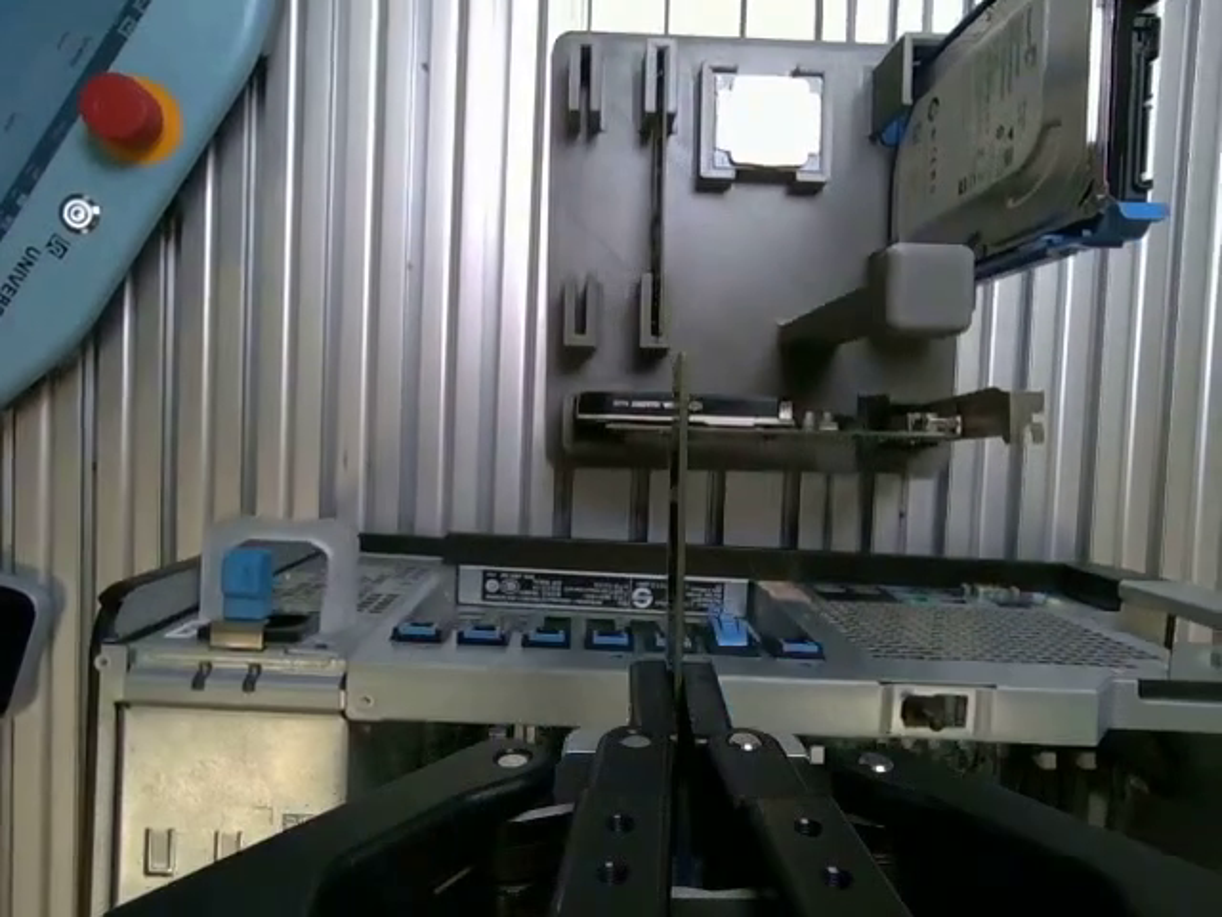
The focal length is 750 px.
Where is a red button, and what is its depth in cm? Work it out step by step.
Position in the image: (121, 113)
Endpoints: (97, 137), (145, 88)
Size in the image = √((145 - 97)² + (137 - 88)²) = 69 px
Actual size ≈ 2.9 cm
Distance from the camera = focal length · actual size / size in the image = 750 · 2.9 / 69 = 31.5 cm
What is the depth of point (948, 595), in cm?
35.8
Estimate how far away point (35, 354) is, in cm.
34.1
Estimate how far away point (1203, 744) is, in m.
0.318
